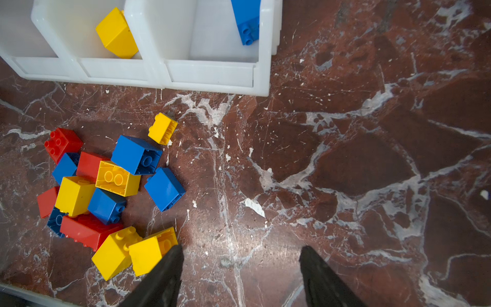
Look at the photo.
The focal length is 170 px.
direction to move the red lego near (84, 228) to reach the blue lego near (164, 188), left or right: right
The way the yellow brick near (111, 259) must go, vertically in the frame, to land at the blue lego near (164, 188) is up.
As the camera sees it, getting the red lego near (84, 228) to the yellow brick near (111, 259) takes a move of 0.04m to the right, 0.03m down and 0.01m back.
